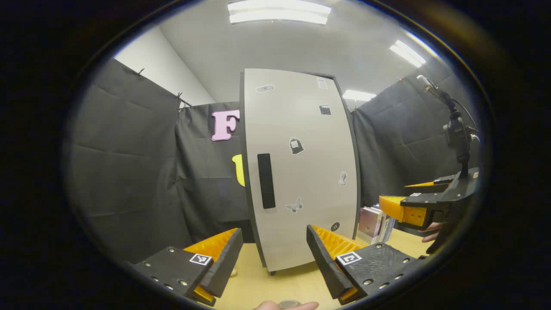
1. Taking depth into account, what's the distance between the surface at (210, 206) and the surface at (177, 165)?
Around 41.0 centimeters
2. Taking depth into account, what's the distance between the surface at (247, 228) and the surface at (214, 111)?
Around 104.8 centimeters
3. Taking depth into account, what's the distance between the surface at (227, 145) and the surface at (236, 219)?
Around 60.1 centimeters
